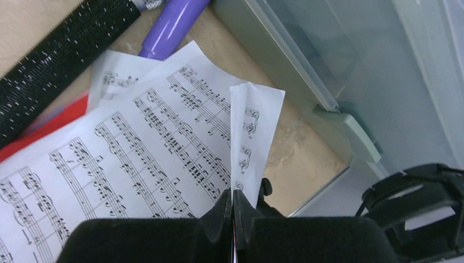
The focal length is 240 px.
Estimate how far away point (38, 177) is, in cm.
20.7
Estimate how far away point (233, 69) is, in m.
0.314
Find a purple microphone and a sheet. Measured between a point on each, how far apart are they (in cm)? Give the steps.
Purple microphone: at (181, 13), depth ≈ 23.1 cm
Sheet: at (134, 163), depth ≈ 21.9 cm
Gap in the image plane ≈ 15.0 cm
Depth gap = 23.1 - 21.9 = 1.2 cm
Total distance = √(gap in the image plane² + depth gap²) = √(15.0² + 1.2²) = 15.0 cm
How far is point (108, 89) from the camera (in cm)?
23.3
